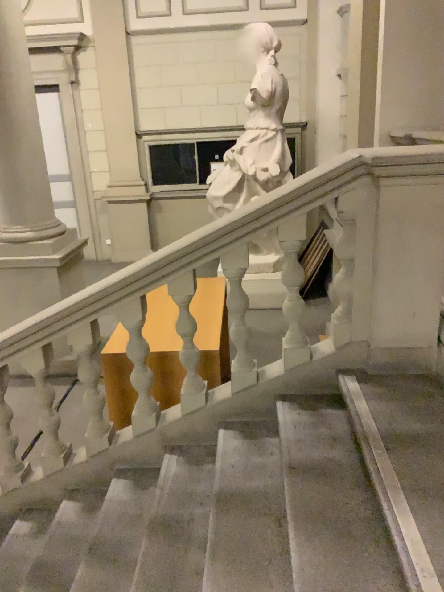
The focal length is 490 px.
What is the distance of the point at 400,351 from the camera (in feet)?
7.73

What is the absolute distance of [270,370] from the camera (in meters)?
2.56

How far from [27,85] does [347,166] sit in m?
3.76

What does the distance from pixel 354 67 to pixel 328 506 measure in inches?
165

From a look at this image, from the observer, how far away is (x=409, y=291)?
2.25 metres

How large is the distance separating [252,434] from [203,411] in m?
0.29

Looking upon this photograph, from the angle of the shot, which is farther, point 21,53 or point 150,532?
point 21,53

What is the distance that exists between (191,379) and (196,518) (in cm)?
71

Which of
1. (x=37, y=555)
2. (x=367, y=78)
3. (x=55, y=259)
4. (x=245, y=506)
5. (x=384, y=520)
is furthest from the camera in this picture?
(x=55, y=259)

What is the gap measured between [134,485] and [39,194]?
3.42 m

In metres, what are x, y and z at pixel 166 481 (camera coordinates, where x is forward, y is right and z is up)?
(2.39, -0.26, -0.93)

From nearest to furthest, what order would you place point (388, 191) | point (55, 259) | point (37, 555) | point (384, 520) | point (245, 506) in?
point (384, 520), point (245, 506), point (388, 191), point (37, 555), point (55, 259)

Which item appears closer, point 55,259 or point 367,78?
point 367,78

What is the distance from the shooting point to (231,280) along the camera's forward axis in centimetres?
242

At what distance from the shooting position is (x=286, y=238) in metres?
2.32

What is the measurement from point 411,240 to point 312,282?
1.61 ft

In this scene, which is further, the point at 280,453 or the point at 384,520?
the point at 280,453

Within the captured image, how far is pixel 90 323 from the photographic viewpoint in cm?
251

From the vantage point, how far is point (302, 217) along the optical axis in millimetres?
2264

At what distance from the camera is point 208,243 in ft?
7.56

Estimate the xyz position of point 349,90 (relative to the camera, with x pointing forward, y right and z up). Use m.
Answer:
(4.80, 1.25, 1.94)

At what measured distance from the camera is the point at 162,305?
3.62 metres

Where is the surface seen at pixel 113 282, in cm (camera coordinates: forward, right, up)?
(243, -53, 4)
